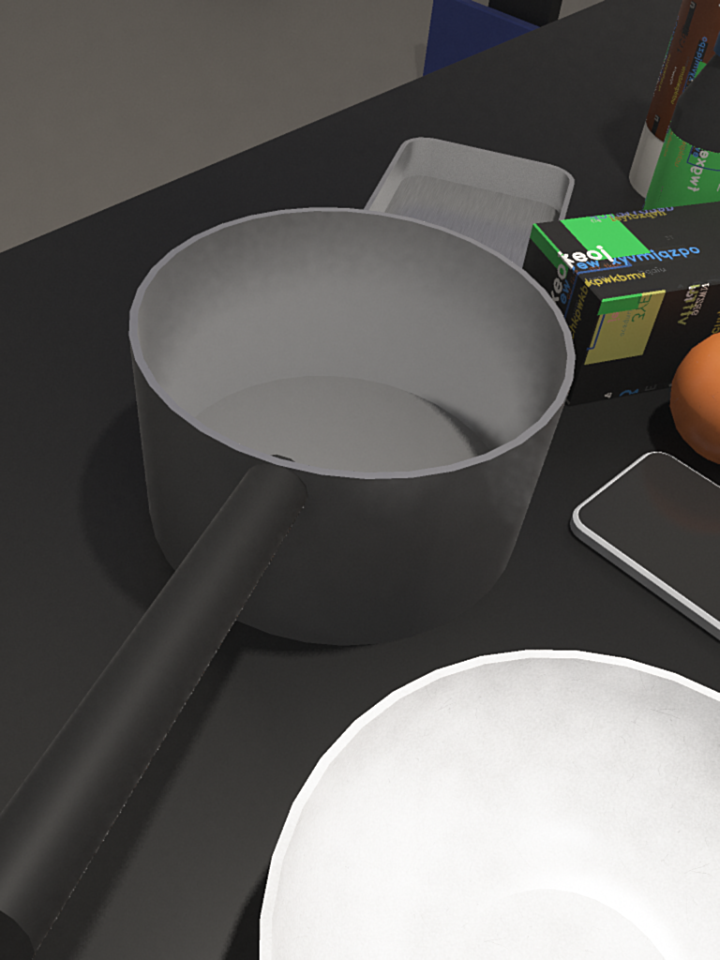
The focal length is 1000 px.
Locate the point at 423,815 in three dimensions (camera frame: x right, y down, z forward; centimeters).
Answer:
(2.1, 10.9, 32.7)

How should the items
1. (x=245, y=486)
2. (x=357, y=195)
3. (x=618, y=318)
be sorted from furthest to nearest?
(x=357, y=195)
(x=618, y=318)
(x=245, y=486)

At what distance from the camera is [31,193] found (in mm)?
2204

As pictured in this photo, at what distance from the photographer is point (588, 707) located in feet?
1.107

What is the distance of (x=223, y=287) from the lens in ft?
1.456

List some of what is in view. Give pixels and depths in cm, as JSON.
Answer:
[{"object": "pot", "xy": [319, 388], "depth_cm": 49.7}]

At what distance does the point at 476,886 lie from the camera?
32.6cm

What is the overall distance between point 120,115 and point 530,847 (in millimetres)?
2485

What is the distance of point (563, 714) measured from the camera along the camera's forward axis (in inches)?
13.35

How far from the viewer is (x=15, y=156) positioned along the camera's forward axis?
231.2 centimetres

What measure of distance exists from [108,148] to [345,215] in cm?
212.9

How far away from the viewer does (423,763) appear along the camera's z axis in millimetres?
327

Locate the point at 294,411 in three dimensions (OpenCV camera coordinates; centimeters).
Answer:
(-3.1, -3.3, 48.4)

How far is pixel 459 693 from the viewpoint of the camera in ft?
1.071

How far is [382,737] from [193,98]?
2.566 m

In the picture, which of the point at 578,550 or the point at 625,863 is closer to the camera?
the point at 625,863

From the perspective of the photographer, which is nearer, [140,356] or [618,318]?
[140,356]

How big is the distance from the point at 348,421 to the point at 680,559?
0.538 feet
